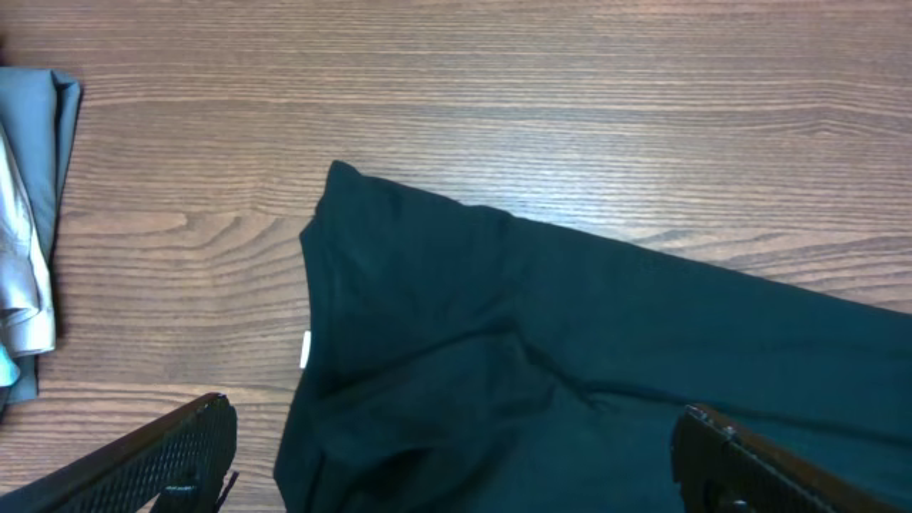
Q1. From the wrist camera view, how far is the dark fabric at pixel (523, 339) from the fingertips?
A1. Around 229 millimeters

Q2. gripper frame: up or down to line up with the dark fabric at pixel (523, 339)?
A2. Down

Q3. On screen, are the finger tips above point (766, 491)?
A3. Yes

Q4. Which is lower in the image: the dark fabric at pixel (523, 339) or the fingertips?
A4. The fingertips

